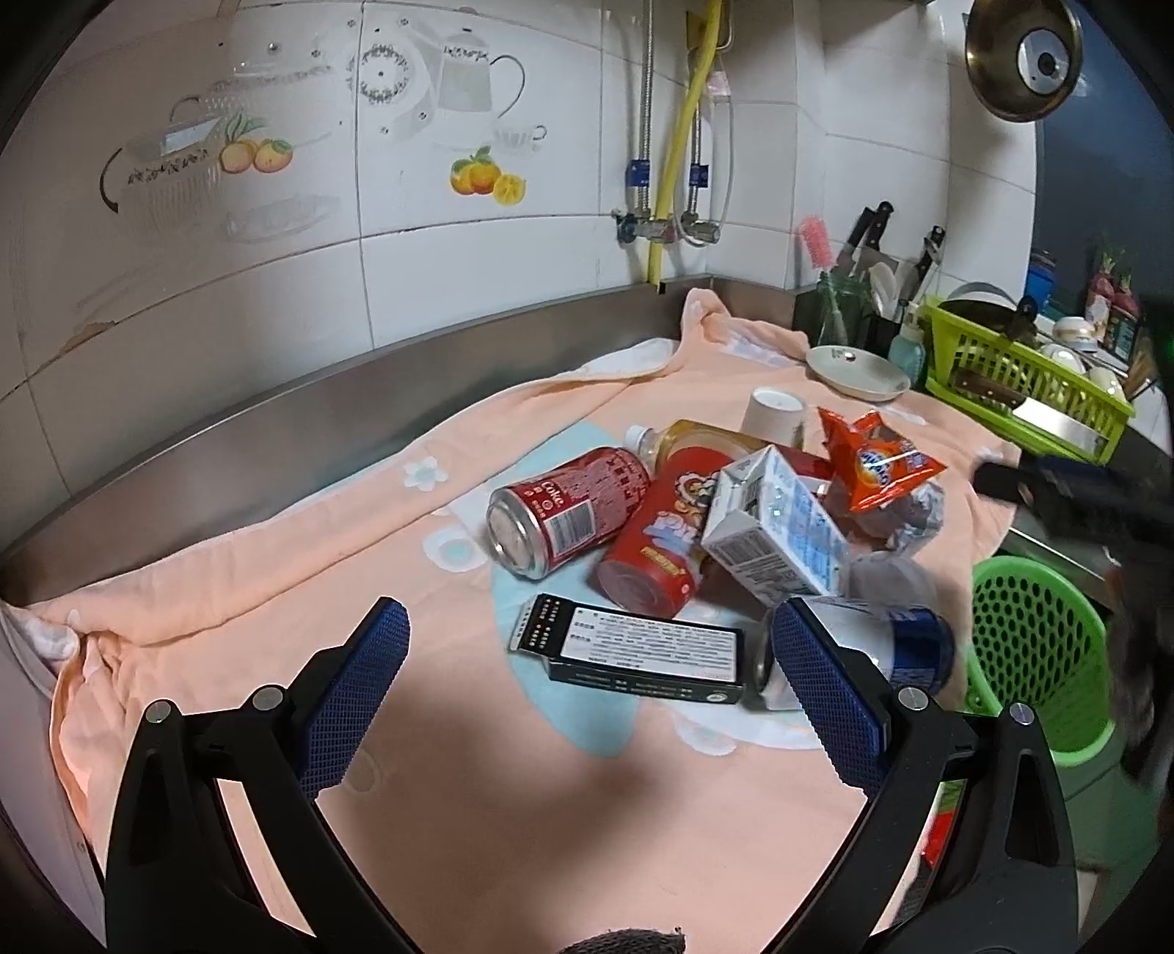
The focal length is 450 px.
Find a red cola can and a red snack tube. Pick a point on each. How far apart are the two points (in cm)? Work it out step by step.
Red cola can: pixel (569, 511), depth ≈ 28.0 cm
Red snack tube: pixel (657, 544), depth ≈ 25.4 cm
Offset in the image plane ≈ 5.4 cm
Depth offset = 28.0 - 25.4 = 2.6 cm
Total distance = √(offset in the image plane² + depth offset²) = √(5.4² + 2.6²) = 6.0 cm
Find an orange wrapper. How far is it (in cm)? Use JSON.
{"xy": [877, 463], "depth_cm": 26.7}
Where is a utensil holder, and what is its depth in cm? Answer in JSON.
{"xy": [844, 309], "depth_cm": 70.0}
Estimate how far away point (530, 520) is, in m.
0.27
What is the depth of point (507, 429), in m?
0.45
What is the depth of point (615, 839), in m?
0.16
